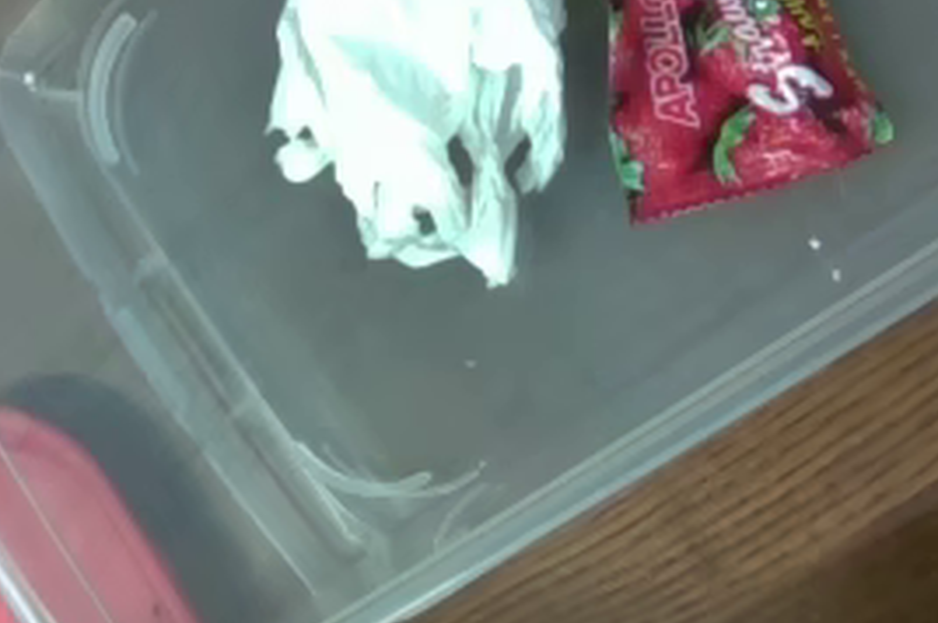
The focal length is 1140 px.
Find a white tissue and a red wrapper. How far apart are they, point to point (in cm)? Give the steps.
White tissue: pixel (421, 22), depth ≈ 24.3 cm
Red wrapper: pixel (747, 110), depth ≈ 23.6 cm
Offset across the image ≈ 7.1 cm
Depth offset = 24.3 - 23.6 = 0.7 cm
Total distance = √(offset across the image² + depth offset²) = √(7.1² + 0.7²) = 7.1 cm
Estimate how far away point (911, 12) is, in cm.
23.6
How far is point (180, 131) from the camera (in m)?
0.297
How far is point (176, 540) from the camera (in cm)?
30.0
